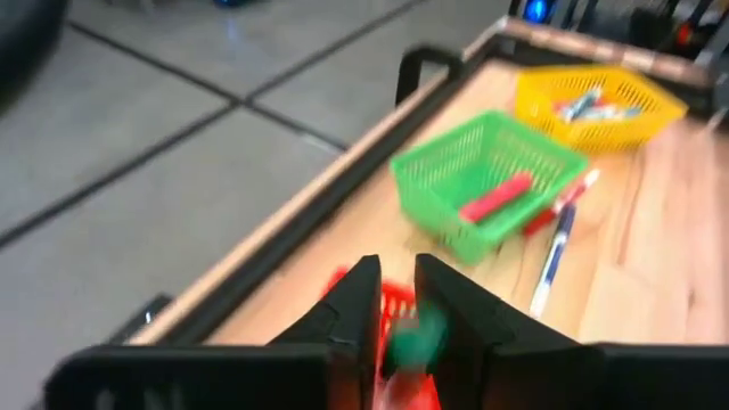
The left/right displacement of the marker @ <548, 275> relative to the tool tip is 14.1cm right.
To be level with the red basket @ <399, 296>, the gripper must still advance 10.8cm.
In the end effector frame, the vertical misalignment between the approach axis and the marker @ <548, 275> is 10.2cm down.
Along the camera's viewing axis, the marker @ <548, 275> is 30.7cm out.
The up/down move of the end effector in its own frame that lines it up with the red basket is 7.9cm down.
